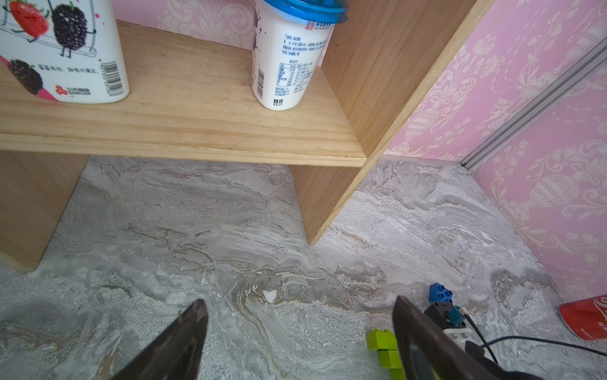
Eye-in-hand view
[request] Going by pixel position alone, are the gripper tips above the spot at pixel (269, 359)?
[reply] Yes.
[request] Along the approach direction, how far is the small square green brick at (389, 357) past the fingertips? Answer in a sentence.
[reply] The remaining forward travel before the fingers are even with the small square green brick at (389, 357) is 4.1 inches.
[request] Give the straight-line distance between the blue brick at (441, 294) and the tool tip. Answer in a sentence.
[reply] The gap between the jaw tips and the blue brick at (441, 294) is about 16.6 inches.
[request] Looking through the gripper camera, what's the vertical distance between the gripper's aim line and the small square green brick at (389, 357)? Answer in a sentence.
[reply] Looking through the wrist camera, the vertical separation between the gripper's forward line and the small square green brick at (389, 357) is 9.8 inches down.
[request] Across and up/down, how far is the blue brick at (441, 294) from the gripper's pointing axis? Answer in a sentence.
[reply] In gripper coordinates, pointing the fingers straight at the blue brick at (441, 294) calls for a shift of 10.3 inches right and 10.2 inches down.
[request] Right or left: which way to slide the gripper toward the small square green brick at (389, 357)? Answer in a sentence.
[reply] Measured against the claw, the small square green brick at (389, 357) lies right.
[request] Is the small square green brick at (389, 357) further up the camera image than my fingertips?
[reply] No.
